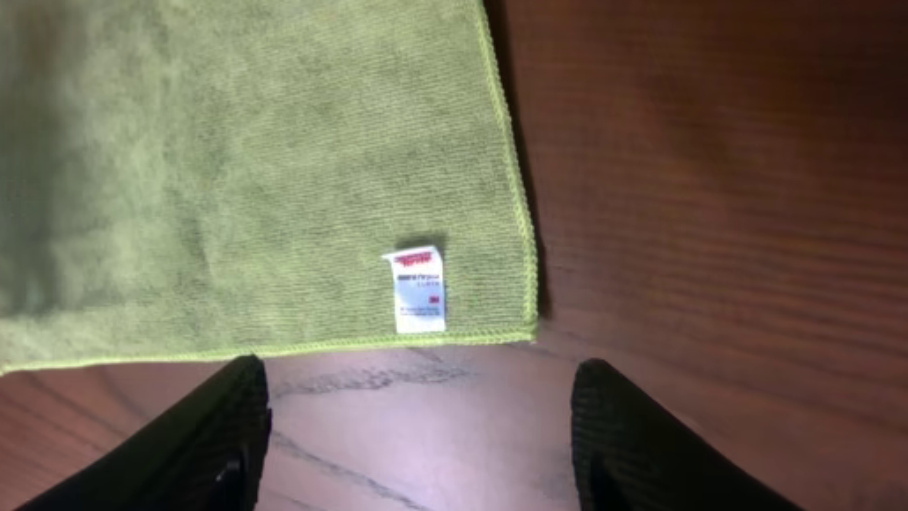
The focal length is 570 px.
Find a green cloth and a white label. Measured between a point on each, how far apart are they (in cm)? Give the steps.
Green cloth: pixel (231, 125), depth ≈ 25.8 cm
White label: pixel (415, 265), depth ≈ 23.0 cm
Offset across the image ≈ 10.2 cm
Depth offset = 25.8 - 23.0 = 2.8 cm
Distance = √(offset across the image² + depth offset²) = √(10.2² + 2.8²) = 10.6 cm
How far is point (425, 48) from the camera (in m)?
0.225
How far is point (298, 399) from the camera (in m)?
0.251
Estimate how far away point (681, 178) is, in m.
0.197
